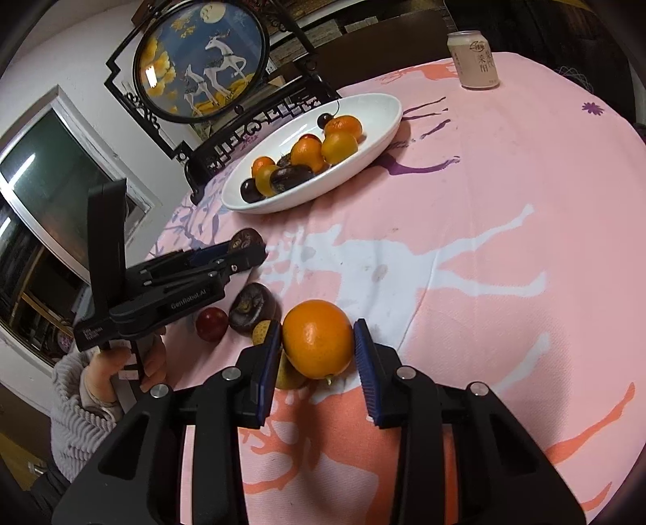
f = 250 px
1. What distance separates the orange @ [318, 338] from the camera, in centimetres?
Maybe 10.8 centimetres.
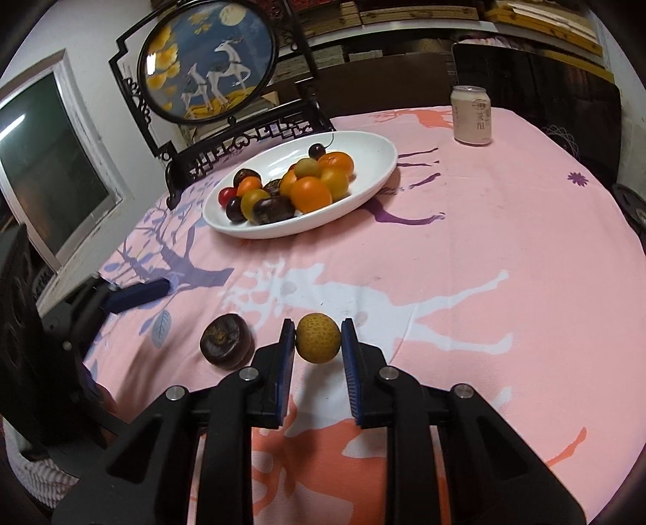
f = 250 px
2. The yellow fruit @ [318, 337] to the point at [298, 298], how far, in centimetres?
Just about 8.1 centimetres.
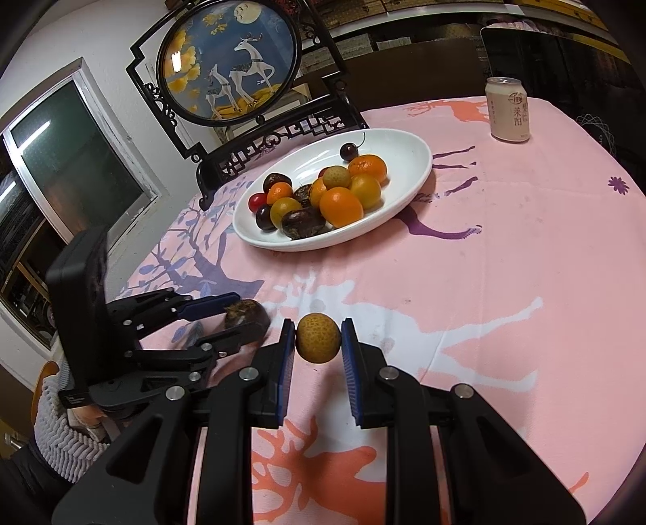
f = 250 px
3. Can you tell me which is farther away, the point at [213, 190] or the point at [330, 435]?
The point at [213, 190] is farther.
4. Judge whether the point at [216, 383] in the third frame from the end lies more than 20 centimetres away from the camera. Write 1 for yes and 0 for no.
0
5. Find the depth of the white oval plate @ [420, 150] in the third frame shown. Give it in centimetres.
Its depth is about 25.1 centimetres.
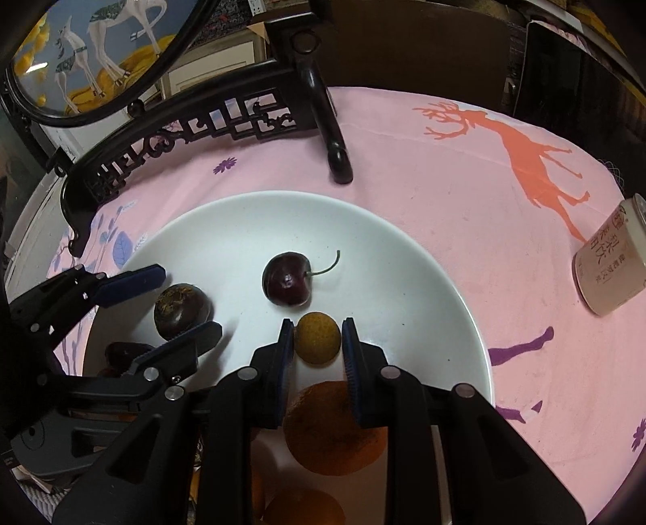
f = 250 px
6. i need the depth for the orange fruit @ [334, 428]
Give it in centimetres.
Maybe 8.8 centimetres.
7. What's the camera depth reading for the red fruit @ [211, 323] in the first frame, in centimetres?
Looks like 18.2 centimetres.
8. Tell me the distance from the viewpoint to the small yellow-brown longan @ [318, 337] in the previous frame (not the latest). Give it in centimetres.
Depth: 11.3 centimetres.
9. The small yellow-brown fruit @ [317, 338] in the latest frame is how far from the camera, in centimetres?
Looks like 11.3 centimetres.
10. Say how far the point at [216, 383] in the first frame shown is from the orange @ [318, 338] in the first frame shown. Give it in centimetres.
5.1 centimetres or so.
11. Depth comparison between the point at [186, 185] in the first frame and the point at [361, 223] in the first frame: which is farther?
The more distant is the point at [186, 185] in the first frame.
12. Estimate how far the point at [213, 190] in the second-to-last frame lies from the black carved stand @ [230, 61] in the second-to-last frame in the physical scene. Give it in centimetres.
Around 30.5 centimetres.
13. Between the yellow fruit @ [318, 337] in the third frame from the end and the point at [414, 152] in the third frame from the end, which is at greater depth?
The point at [414, 152] in the third frame from the end, by depth.
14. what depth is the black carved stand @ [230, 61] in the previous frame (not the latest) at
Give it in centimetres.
Estimated at 34.1 centimetres.
